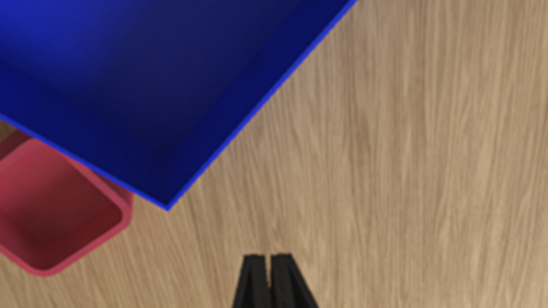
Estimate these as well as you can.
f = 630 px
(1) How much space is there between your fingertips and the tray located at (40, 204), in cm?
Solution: 40.0cm
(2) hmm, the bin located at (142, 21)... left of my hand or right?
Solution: left
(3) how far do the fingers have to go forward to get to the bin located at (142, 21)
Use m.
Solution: 0.309m
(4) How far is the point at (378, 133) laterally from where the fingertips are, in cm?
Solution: 11.9cm to the right
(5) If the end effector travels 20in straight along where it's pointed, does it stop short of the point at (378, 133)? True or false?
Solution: false
